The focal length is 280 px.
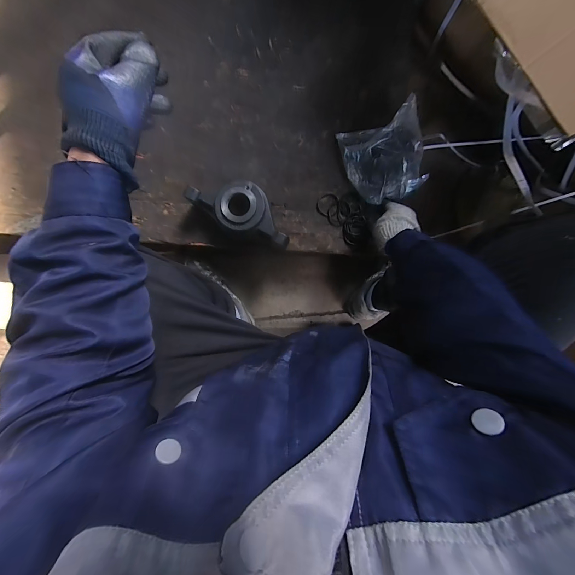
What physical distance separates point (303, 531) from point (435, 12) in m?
1.012

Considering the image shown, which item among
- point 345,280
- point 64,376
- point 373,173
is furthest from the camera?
point 345,280

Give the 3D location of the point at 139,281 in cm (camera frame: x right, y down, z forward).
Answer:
(-14.6, -0.6, 27.5)

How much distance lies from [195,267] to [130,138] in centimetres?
47.9

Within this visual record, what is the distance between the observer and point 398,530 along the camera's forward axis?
0.457 feet

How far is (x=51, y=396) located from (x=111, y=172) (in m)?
0.196

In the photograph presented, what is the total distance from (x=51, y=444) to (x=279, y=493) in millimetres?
167

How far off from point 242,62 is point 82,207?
61.7 centimetres

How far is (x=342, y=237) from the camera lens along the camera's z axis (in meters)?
0.652

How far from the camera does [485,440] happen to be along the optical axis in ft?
0.510

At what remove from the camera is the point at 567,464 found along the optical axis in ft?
0.434

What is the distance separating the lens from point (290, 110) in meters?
0.651

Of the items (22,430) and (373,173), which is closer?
(22,430)

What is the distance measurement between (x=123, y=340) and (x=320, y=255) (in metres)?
0.570

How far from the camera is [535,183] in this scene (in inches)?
28.01

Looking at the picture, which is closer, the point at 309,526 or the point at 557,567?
the point at 557,567

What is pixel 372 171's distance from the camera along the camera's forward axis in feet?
2.040

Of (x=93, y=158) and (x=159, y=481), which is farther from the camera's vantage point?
(x=93, y=158)

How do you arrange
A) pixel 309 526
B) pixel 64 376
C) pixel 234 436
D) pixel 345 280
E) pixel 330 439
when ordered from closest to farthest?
pixel 309 526
pixel 330 439
pixel 234 436
pixel 64 376
pixel 345 280

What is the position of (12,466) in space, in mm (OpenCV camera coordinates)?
(-181, 118, 183)

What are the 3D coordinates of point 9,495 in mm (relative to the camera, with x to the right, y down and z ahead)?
(-166, 124, 165)

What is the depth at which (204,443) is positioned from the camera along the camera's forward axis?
0.621 feet

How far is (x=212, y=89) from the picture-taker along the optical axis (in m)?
0.647
